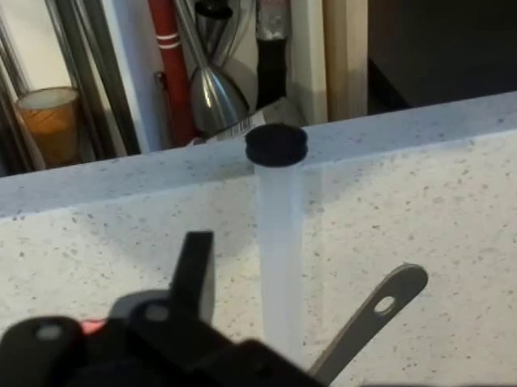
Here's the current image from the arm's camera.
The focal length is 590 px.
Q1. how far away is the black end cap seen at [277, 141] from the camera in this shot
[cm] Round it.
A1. 26

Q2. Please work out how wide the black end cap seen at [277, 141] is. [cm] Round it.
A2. 3

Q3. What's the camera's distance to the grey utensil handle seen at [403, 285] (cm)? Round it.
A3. 34

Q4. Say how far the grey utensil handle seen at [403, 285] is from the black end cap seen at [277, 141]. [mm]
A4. 134

